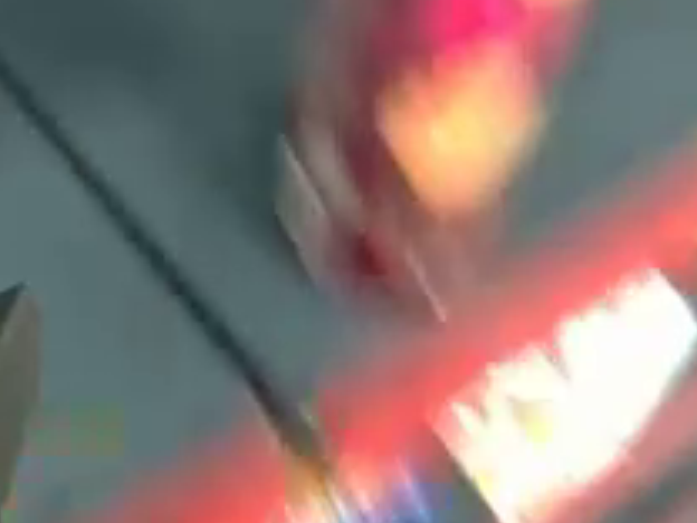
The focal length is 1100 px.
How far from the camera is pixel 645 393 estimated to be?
84.9cm

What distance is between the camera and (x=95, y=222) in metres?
0.374

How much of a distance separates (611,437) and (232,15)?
20.07 inches

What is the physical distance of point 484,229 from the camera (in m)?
0.389

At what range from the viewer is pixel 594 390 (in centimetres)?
83.8

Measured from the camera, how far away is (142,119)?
1.327ft

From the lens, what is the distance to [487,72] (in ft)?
0.945

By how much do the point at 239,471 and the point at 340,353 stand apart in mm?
49

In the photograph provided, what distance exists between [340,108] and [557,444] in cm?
54.9

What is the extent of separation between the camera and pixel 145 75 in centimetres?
41.8

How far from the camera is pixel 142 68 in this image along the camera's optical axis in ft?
1.378

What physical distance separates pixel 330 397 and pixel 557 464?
1.614ft

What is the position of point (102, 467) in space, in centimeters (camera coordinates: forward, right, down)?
(31.5, -7.1, 6.1)

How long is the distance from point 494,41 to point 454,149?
3.9 centimetres

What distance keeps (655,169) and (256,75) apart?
0.510 ft

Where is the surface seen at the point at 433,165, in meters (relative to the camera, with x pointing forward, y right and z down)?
(0.315, 0.025, -0.026)

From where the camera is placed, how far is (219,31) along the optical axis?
437 millimetres

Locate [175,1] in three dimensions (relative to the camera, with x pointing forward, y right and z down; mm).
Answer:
(444, -67, -100)
